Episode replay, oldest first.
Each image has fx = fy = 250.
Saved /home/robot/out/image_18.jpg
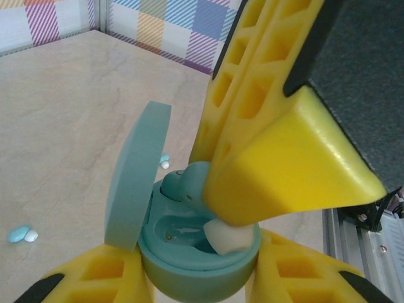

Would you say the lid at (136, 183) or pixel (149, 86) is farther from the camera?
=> pixel (149, 86)
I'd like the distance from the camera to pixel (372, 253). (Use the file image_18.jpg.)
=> 37.2 centimetres
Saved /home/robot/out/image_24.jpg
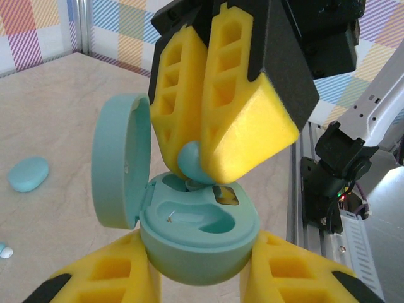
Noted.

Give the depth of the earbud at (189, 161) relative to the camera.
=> 9.0 centimetres
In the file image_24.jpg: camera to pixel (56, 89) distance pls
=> 59.8 centimetres
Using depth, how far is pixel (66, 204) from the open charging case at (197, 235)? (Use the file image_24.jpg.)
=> 36.3 centimetres
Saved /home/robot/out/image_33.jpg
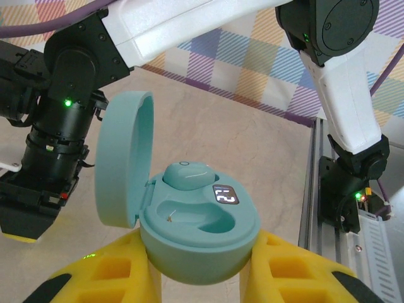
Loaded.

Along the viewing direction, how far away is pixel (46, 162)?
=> 27.2 centimetres
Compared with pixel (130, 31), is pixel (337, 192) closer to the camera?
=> no
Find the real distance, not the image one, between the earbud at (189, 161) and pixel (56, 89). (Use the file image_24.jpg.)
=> 63.2 centimetres
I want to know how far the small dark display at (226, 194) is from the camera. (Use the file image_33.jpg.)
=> 9.1 centimetres
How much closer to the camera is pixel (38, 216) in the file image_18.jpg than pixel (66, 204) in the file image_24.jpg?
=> 7.4 centimetres
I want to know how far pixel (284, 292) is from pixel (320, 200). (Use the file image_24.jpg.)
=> 47.6 centimetres
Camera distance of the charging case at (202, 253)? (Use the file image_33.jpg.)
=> 6.3 centimetres
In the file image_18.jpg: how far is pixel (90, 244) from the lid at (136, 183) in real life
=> 27.1 centimetres
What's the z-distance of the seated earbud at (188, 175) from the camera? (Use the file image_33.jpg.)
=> 9.5 centimetres
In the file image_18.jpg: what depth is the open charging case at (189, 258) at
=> 6.3 centimetres
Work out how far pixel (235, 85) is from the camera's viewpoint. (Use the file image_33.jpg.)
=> 80.2 centimetres
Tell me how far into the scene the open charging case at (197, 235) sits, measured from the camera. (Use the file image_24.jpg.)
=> 6.7 centimetres
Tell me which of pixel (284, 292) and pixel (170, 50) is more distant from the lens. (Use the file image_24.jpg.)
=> pixel (170, 50)
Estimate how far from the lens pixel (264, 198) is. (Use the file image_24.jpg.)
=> 46.7 centimetres
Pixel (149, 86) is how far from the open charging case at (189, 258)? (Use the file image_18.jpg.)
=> 55.6 centimetres
